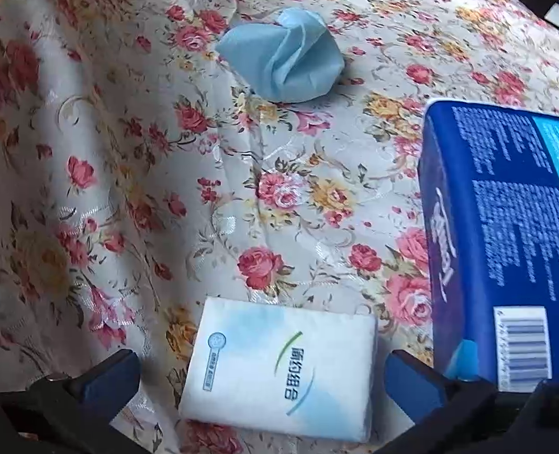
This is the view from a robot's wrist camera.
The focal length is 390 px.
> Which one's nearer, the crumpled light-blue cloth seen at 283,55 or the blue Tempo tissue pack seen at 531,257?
The blue Tempo tissue pack
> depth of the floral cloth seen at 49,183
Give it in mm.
156 millimetres
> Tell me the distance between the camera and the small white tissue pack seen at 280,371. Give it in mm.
140 millimetres
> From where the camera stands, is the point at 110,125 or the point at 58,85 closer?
The point at 58,85
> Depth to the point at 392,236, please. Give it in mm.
204 millimetres
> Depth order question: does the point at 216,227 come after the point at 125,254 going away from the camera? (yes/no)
Yes
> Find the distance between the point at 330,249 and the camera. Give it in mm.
202 millimetres
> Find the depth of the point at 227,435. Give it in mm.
149 millimetres
